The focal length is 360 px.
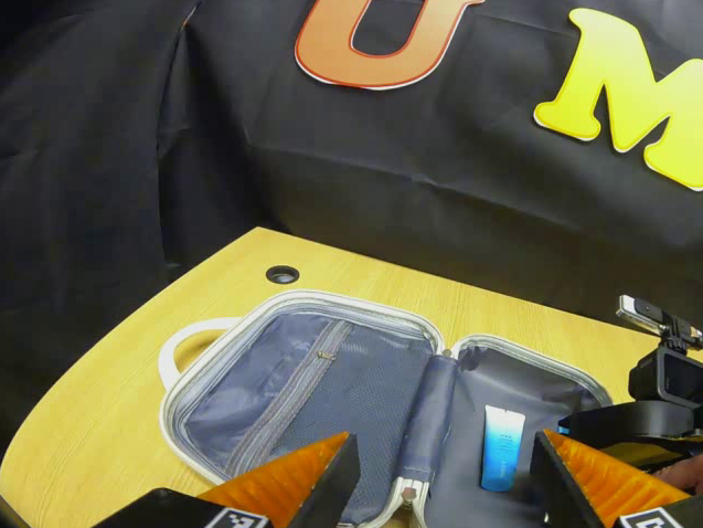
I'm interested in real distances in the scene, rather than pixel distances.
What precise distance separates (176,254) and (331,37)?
2.021ft

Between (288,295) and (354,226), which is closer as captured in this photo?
(288,295)

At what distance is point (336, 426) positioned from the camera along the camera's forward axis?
272 millimetres

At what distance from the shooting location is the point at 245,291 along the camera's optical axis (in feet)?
1.68

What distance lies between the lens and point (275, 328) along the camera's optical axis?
0.37m

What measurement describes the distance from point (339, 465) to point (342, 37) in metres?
0.66

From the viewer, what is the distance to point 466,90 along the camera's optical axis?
19.08 inches

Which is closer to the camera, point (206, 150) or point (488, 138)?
point (488, 138)

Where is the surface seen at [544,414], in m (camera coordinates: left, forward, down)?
(-0.217, 0.332, 0.202)

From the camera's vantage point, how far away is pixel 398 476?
20.3cm

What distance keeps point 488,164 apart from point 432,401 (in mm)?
431

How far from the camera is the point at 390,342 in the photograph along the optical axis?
38.3 centimetres

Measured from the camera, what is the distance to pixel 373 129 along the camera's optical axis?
22.02 inches

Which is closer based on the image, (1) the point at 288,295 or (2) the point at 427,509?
(2) the point at 427,509

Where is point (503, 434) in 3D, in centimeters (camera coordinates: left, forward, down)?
(-13.5, 27.4, 18.4)

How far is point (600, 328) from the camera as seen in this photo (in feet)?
1.77

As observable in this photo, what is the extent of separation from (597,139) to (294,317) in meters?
0.54
